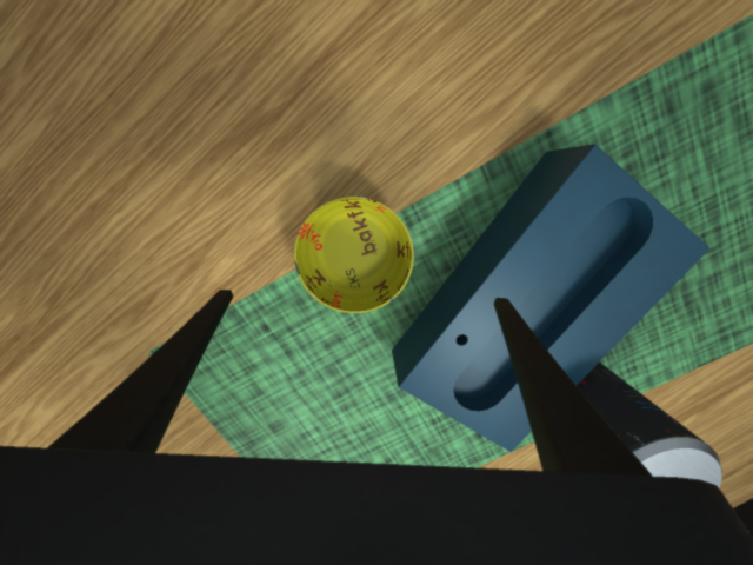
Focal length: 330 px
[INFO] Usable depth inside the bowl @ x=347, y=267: 1.2 inches
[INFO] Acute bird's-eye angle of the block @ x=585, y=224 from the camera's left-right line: 55°
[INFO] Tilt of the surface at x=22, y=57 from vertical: 90°
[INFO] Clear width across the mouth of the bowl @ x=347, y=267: 3.1 inches
